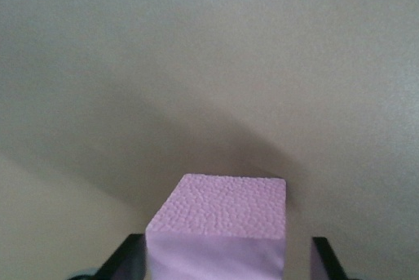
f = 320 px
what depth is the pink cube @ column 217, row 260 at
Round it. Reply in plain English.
The distance from the camera to the pink cube @ column 217, row 260 is 5in.
